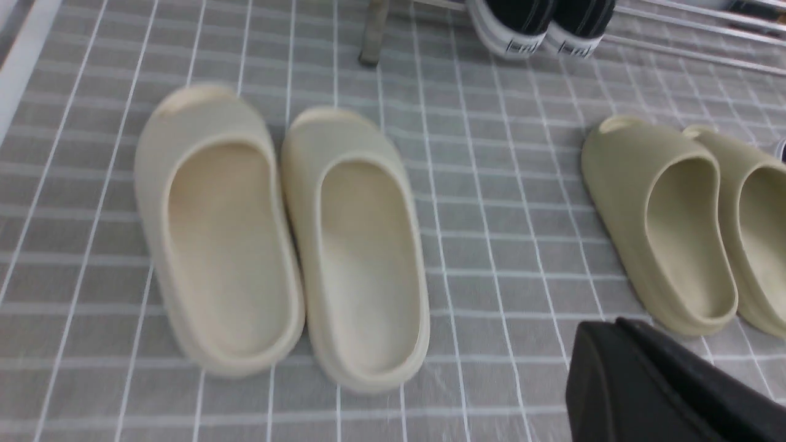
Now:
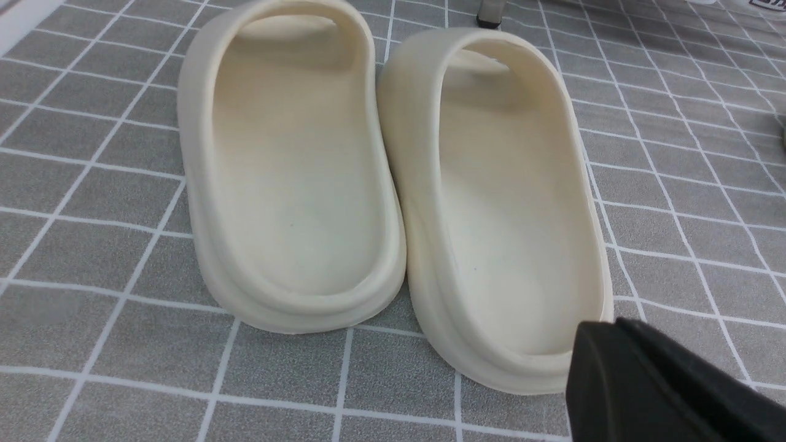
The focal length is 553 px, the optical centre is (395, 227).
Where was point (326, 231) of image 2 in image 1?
[252, 303]
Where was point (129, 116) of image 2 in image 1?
[101, 212]
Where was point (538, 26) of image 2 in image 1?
[410, 56]
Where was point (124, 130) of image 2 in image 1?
[101, 226]
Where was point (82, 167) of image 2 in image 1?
[80, 265]
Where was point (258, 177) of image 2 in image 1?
[203, 266]
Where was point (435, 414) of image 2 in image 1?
[325, 412]
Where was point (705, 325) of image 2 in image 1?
[492, 323]
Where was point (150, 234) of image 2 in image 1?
[137, 316]
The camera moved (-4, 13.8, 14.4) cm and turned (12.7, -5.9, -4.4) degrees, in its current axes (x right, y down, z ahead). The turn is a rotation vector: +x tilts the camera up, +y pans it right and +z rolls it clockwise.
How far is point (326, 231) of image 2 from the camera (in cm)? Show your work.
Same point in image 1: (252, 303)
Lens distortion: small
Without the rotation = (252, 303) rotated by (-12.7, 5.9, 4.4) degrees = (295, 421)
Parallax in y = 421 - 231 = 190 px
Pixels from centre = 421 - 227 = 194 px
Depth = (focal length * move down - pixels from centre * move ahead) / parallax = (553 * 13.8 - 194 * 14.4) / 190 = (7631.4 - 2793.6) / 190 = 4837.8 / 190 = 25.5 cm
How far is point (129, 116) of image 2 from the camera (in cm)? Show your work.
Same point in image 1: (101, 212)
Lens distortion: small
Without the rotation = (101, 212) rotated by (-12.7, 5.9, 4.4) degrees = (164, 314)
Parallax in y = 314 - 116 = 198 px
Pixels from centre = 314 - 227 = 87 px
Depth = (focal length * move down - pixels from centre * move ahead) / parallax = (553 * 13.8 - 87 * 14.4) / 198 = (7631.4 - 1252.8) / 198 = 6378.6 / 198 = 32.2 cm
